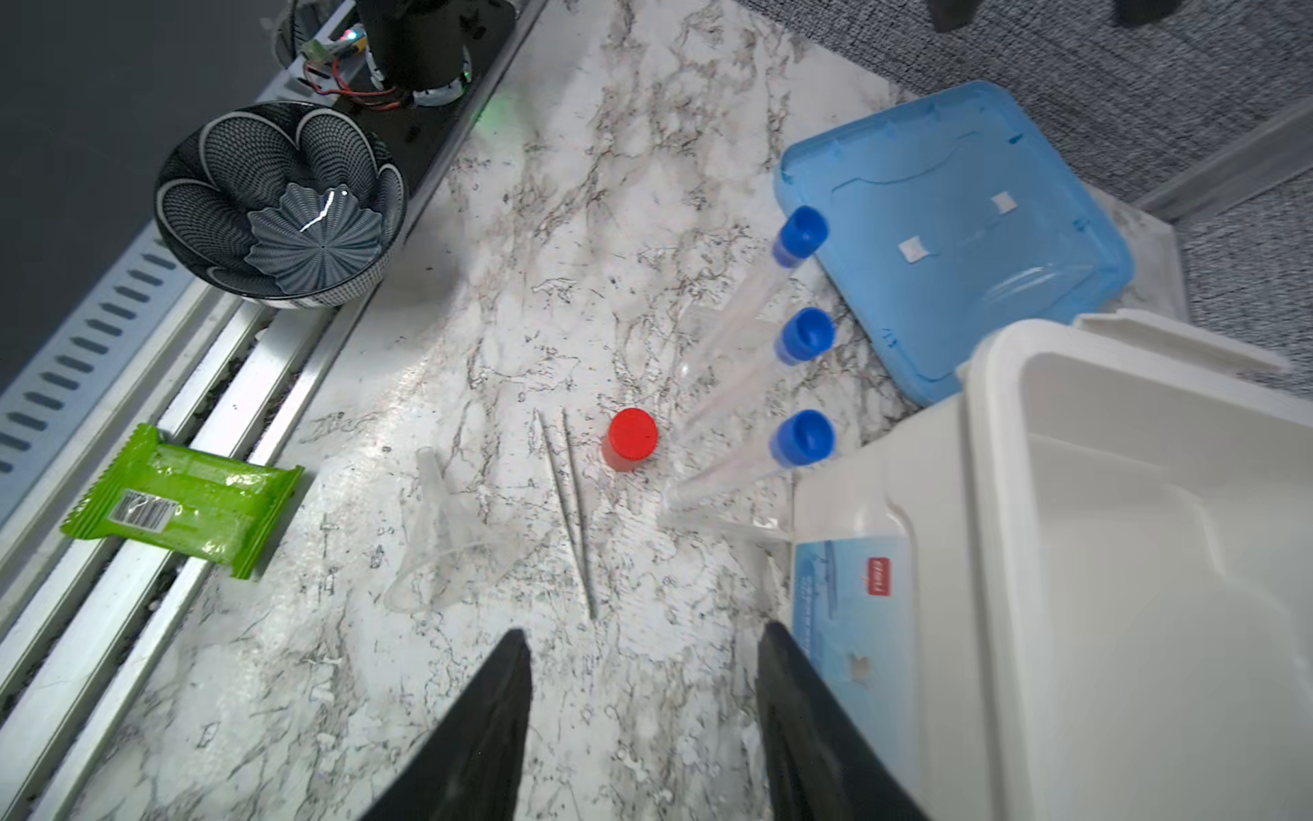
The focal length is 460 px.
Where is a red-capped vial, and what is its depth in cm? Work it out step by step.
Location: (631, 434)
Opposite edges: (608, 430), (652, 452)
Apparent size = √((652 − 608)² + (452 − 430)²) = 49 px
Real size ≈ 2.8 cm
Distance = focal length × real size / apparent size = 460 × 2.8 / 49 = 26.3 cm
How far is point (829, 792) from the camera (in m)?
0.06
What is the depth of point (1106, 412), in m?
0.20
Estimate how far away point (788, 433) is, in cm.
14.5
